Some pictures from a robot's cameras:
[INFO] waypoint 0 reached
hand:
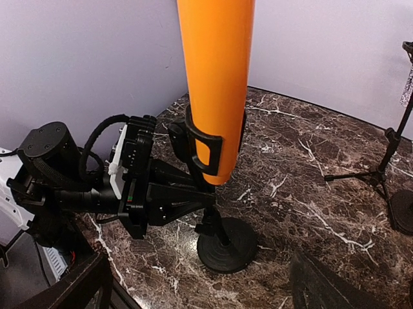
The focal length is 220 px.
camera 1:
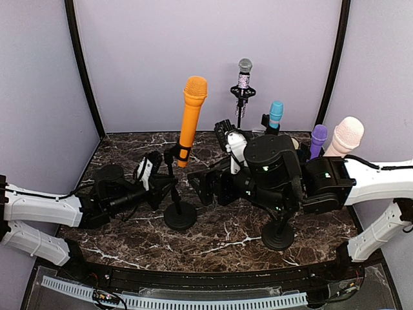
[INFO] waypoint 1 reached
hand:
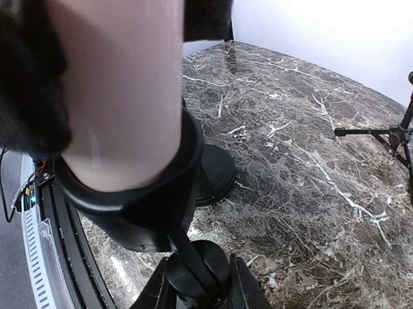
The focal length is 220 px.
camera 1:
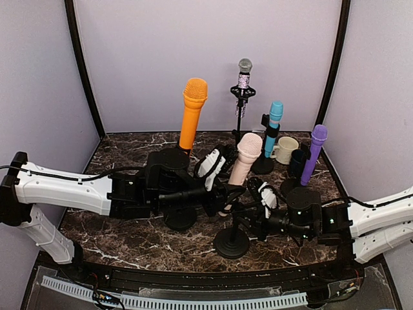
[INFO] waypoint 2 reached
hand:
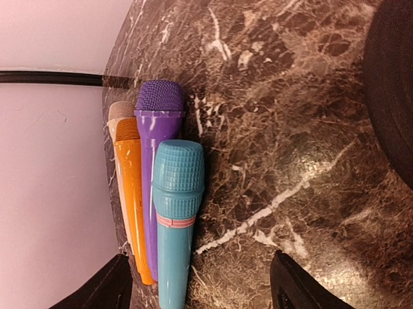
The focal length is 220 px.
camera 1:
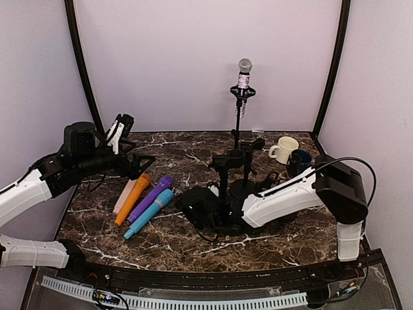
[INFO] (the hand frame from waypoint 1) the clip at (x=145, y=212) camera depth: 5.6 cm.
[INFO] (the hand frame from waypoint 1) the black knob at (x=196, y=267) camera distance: 7.2 cm.
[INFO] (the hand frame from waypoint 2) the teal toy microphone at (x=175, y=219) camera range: 17.7 cm.
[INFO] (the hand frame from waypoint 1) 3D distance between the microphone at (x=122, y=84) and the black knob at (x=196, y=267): 6.4 cm.
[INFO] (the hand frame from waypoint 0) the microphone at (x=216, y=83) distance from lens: 10.1 cm.
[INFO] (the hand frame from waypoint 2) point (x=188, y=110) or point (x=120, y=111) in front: Point (x=188, y=110).
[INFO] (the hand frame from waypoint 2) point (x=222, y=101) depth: 17.5 cm.
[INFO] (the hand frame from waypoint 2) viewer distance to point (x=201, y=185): 17.7 cm.
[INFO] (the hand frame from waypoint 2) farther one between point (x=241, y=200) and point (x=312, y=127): Point (x=241, y=200).
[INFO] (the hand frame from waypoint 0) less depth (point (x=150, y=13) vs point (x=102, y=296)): Point (x=102, y=296).
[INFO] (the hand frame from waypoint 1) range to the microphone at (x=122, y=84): 3.8 cm.
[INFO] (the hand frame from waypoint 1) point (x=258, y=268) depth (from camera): 23.0 cm.
